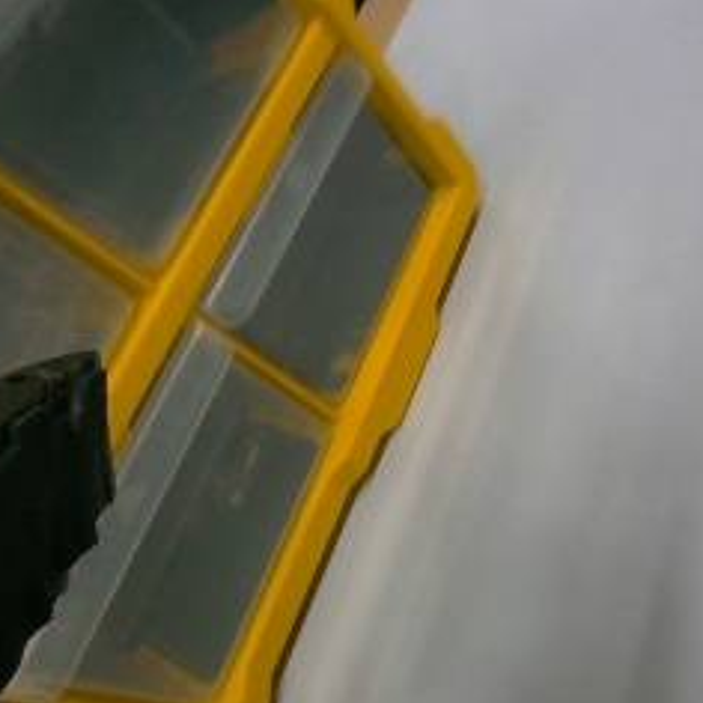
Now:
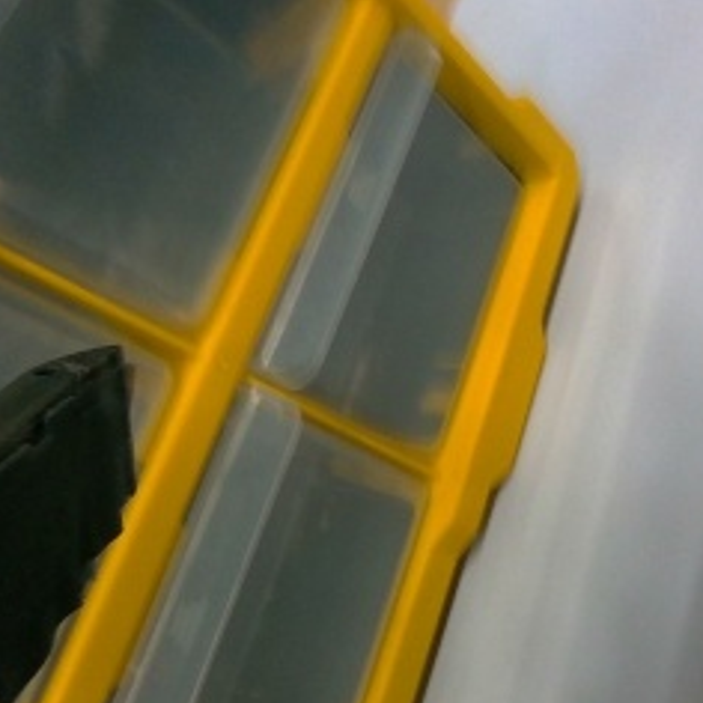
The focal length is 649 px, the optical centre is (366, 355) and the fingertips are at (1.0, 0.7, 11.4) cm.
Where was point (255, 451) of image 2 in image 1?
[193, 375]
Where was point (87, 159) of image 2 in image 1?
[82, 125]
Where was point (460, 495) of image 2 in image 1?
[356, 437]
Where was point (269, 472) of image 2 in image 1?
[203, 394]
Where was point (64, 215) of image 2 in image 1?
[60, 168]
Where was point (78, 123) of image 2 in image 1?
[78, 96]
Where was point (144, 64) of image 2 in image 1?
[130, 52]
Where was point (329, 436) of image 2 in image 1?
[254, 372]
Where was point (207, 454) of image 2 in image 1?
[155, 373]
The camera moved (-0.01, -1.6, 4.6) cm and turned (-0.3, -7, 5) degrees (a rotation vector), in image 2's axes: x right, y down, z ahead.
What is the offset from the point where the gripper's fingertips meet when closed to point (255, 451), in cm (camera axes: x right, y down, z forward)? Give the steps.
Match in image 1: (193, 375)
Lens distortion: small
Corrected for the turn = (193, 375) rotated by (0.3, 7, -5) degrees = (278, 382)
Disparity in y = 382 − 451 = -69 px
Pixels from centre = 382 − 355 = 27 px
Depth = (focal length × move down − pixels from centre × move ahead) ÷ disparity = (649 × (-1.6) − 27 × 4.6) ÷ (-69) = (-1038.4 − 124.2) ÷ (-69) = -1162.6 ÷ (-69) = 16.8 cm
Right of the camera = (x − centre x) × depth ÷ focal length = (255 − 366) × 16.8 ÷ 649 = -2.9 cm
Down from the camera = (y − centre y) × depth ÷ focal length = (451 − 355) × 16.8 ÷ 649 = 2.5 cm
From the fingertips = (right, down, depth) − fingertips = (-2.9, 2.5, 16.8) − (1.0, 0.7, 11.4) = (-3.9, 1.8, 5.4) cm
Would closing now pinch that exact spot? no
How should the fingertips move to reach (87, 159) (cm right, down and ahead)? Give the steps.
Match in image 1: (82, 125)
Lens distortion: small
Corrected for the turn = (82, 125) rotated by (0.3, 7, -5) degrees = (154, 153)
Disparity in x = 154 − 87 = 67 px
Pixels from centre = 154 − 366 = -212 px
Depth = (focal length × move right − pixels from centre × move ahead) ÷ disparity = (649 × (-0.01) − (-212) × 4.6) ÷ 67 = (-6.49 − (-975.2)) ÷ 67 = 968.71 ÷ 67 = 14.5 cm
Right of the camera = (x − centre x) × depth ÷ focal length = (87 − 366) × 14.5 ÷ 649 = -6.2 cm
Down from the camera = (y − centre y) × depth ÷ focal length = (159 − 355) × 14.5 ÷ 649 = -4.4 cm
From the fingertips = (right, down, depth) − fingertips = (-6.2, -4.4, 14.5) − (1.0, 0.7, 11.4) = (-7.2, -5.1, 3.1) cm
Would closing now pinch that exact spot? no
